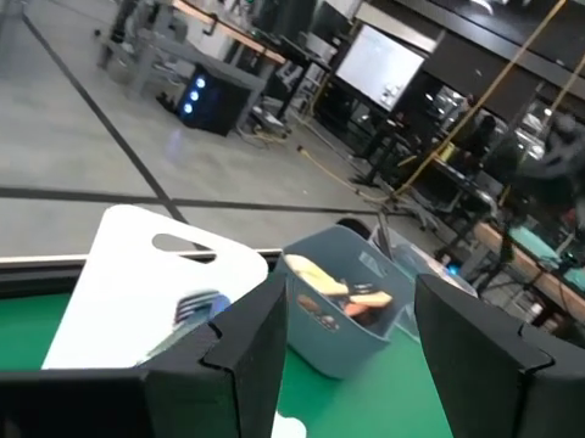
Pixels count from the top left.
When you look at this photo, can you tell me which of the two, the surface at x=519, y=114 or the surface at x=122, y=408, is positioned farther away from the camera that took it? the surface at x=519, y=114
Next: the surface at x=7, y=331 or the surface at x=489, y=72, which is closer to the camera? the surface at x=7, y=331
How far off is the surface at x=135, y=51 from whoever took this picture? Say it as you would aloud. three hundred thirty-five centimetres
